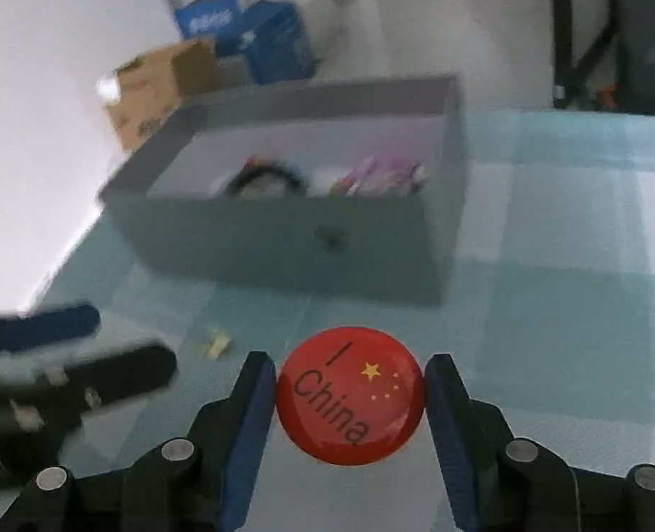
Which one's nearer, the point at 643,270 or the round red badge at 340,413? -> The round red badge at 340,413.
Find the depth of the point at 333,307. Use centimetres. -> Approx. 20.3 cm.
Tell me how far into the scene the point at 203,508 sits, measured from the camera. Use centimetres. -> Approx. 6.8 cm.
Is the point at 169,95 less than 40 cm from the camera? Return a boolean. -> False
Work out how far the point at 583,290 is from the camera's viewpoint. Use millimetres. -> Approx. 166 mm.
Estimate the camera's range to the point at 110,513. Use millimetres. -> Approx. 67 mm.
